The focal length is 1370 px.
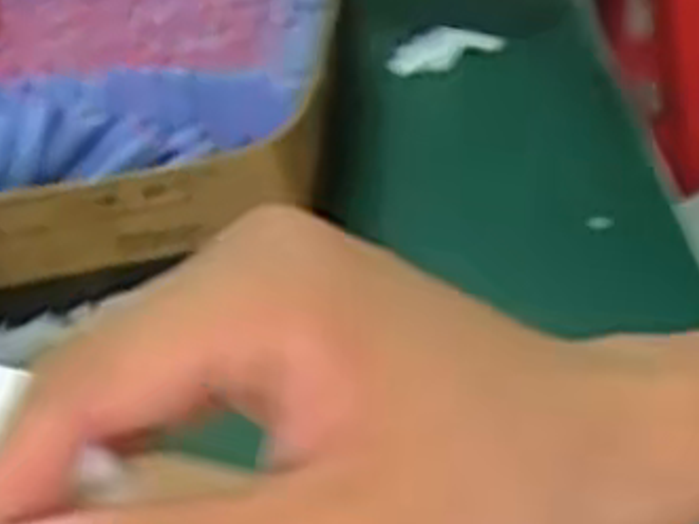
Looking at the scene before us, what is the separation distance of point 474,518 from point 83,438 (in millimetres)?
69

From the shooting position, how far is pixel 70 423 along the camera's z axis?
0.811 ft

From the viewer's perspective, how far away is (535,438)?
252 mm

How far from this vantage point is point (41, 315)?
0.72m

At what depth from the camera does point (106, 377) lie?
248mm

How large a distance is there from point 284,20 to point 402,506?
622 millimetres

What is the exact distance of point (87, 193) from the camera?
68.8cm

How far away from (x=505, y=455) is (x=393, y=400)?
0.02 meters

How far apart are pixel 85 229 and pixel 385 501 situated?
1.565 feet

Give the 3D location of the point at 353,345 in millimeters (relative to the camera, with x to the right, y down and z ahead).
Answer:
(1, 15, 243)

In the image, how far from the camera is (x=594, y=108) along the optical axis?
926mm

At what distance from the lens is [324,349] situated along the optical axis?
24.3cm

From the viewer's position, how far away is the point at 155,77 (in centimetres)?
79.9

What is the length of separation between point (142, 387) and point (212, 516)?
25 millimetres

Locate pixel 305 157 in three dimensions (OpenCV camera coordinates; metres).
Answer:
(-0.022, -0.056, 0.755)

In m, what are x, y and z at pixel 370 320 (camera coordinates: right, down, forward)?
(0.004, 0.010, 0.247)

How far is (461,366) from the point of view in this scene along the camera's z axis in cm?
24.6
